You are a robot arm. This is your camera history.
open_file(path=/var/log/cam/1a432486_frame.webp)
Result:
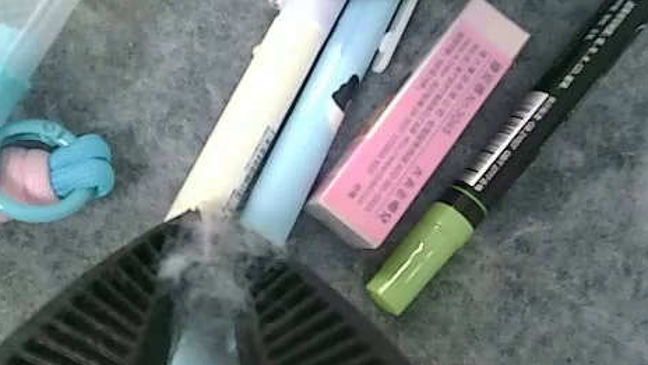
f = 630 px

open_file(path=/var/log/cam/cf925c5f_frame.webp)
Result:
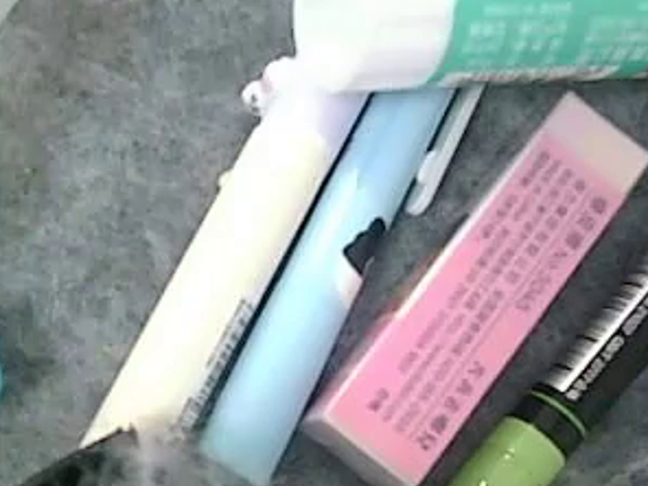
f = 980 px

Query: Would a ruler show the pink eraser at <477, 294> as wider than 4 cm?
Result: no
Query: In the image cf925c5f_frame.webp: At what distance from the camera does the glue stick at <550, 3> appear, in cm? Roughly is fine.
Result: 13 cm
